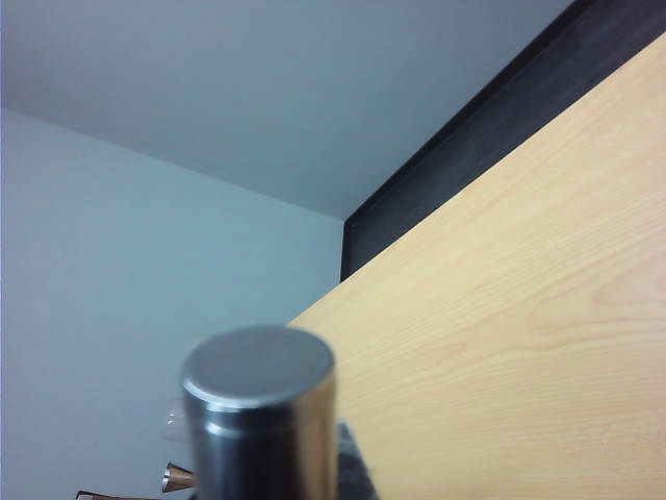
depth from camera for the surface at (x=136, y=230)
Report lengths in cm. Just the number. 173
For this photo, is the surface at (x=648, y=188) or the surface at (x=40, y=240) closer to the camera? surface at (x=648, y=188)
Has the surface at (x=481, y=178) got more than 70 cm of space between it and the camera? No
